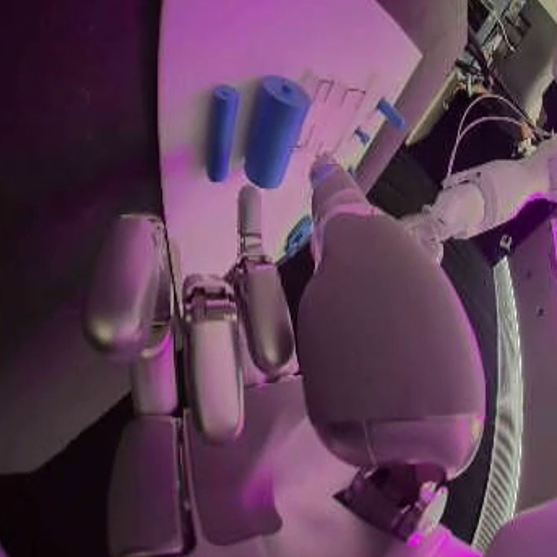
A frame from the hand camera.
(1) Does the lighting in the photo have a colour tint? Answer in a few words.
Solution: Yes, a pink-purple tint.
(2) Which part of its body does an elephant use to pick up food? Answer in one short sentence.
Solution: An elephant picks up food with its trunk.
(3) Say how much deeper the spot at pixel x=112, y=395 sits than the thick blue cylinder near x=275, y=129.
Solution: roughly 0.15 metres
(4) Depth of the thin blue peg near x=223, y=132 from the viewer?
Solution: roughly 0.11 metres
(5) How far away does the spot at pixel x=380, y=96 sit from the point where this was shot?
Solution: roughly 0.24 metres
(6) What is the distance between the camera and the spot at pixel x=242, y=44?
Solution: roughly 0.09 metres
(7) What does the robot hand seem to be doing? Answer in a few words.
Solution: Handling small objects on a table.
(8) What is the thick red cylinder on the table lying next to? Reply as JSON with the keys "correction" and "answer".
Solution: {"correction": "The thick cylinder is blue, not red.", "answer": "a thinner blue cylinder"}
